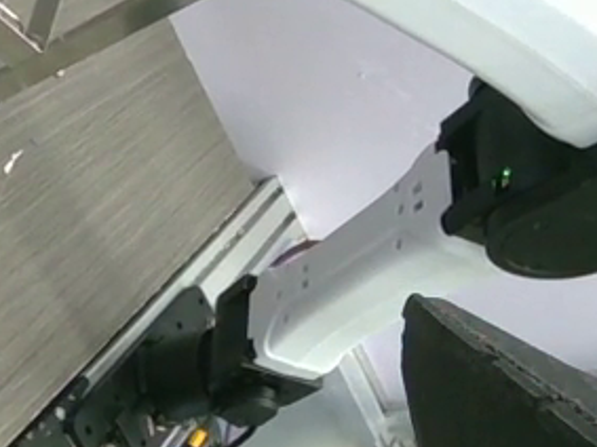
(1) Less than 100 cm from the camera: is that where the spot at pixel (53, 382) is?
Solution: Yes.
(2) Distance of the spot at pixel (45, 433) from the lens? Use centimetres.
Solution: 59.7 cm.
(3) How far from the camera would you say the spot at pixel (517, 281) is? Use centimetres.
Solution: 93.4 cm.
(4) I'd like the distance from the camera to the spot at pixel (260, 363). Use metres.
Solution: 0.591 m.
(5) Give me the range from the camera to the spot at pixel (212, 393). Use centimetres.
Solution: 63.1 cm.
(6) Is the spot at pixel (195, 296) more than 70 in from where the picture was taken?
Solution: No.
